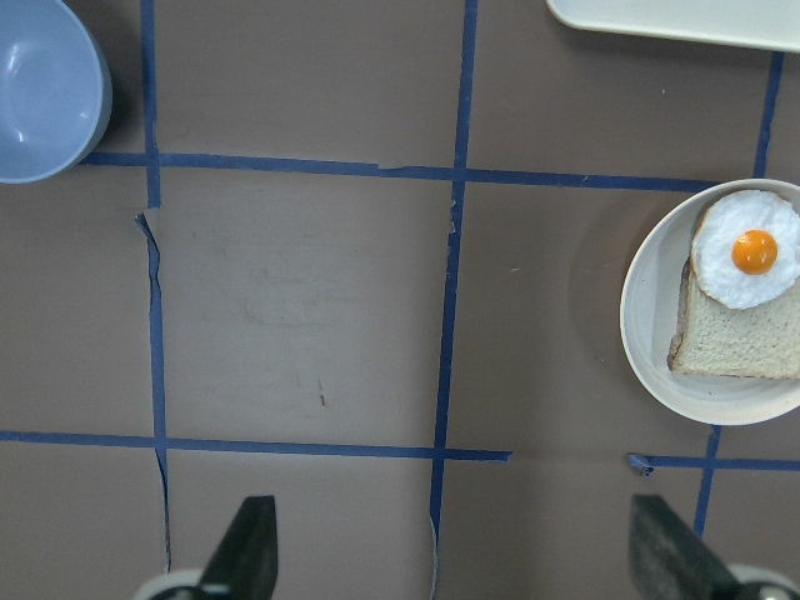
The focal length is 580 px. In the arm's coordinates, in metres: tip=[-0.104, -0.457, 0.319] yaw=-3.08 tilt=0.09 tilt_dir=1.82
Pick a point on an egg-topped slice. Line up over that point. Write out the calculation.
Egg-topped slice: at (745, 244)
Spot straight below the gripper: (412, 297)
Error right in the picture ≈ 0.256 m
Error up in the picture ≈ 0.043 m
Picture right, in the arm's axes = (cos(yaw), sin(yaw)) = (cos(-3.08), sin(-3.08)) = (-0.998, -0.062)
Picture up, in the arm's axes = (-sin(yaw), cos(yaw)) = (0.062, -0.998)
Move = error right × picture right + error up × picture up = 0.256 × (-0.998, -0.062) + 0.043 × (0.062, -0.998) = (-0.253, -0.059) m
Goal = tip + move = (-0.104, -0.457) + (-0.253, -0.059) = (-0.357, -0.516) m
Length of the move = √((-0.253)² + (-0.059)²) = 0.260 m
Lined up already (within 0.02 m)? 0.260 ≥ 0.02, so no
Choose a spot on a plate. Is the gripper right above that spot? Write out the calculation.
Plate: at (718, 400)
Spot straight below the gripper: (412, 297)
Error right in the picture ≈ 0.261 m
Error up in the picture ≈ -0.093 m
Picture right, in the arm's axes = (cos(yaw), sin(yaw)) = (cos(-3.08), sin(-3.08)) = (-0.998, -0.062)
Picture up, in the arm's axes = (-sin(yaw), cos(yaw)) = (0.062, -0.998)
Move = error right × picture right + error up × picture up = 0.261 × (-0.998, -0.062) + (-0.093) × (0.062, -0.998) = (-0.266, 0.077) m
Goal = tip + move = (-0.104, -0.457) + (-0.266, 0.077) = (-0.370, -0.380) m
Length of the move = √((-0.266)² + 0.077²) = 0.277 m
Lined up (within 0.02 m)? 0.277 ≥ 0.02, so no
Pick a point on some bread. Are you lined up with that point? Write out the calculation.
Bread: at (720, 340)
Spot straight below the gripper: (412, 297)
Error right in the picture ≈ 0.251 m
Error up in the picture ≈ -0.037 m
Picture right, in the arm's axes = (cos(yaw), sin(yaw)) = (cos(-3.08), sin(-3.08)) = (-0.998, -0.062)
Picture up, in the arm's axes = (-sin(yaw), cos(yaw)) = (0.062, -0.998)
Move = error right × picture right + error up × picture up = 0.251 × (-0.998, -0.062) + (-0.037) × (0.062, -0.998) = (-0.253, 0.021) m
Goal = tip + move = (-0.104, -0.457) + (-0.253, 0.021) = (-0.357, -0.436) m
Length of the move = √((-0.253)² + 0.021²) = 0.254 m
Lined up (within 0.02 m)? 0.254 ≥ 0.02, so no
